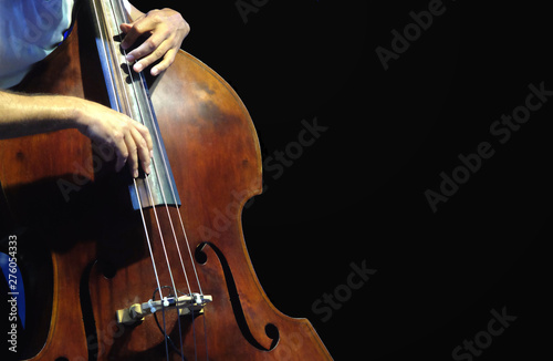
Query: I want to know how far the f-hole at pixel 237,299 is from the camera. (Unit: inches) A rough figure will do.
Result: 46 inches
Query: What's the real length of the f-hole at pixel 237,299, longest dimension, in inches? A rough figure will do.
Result: 7 inches
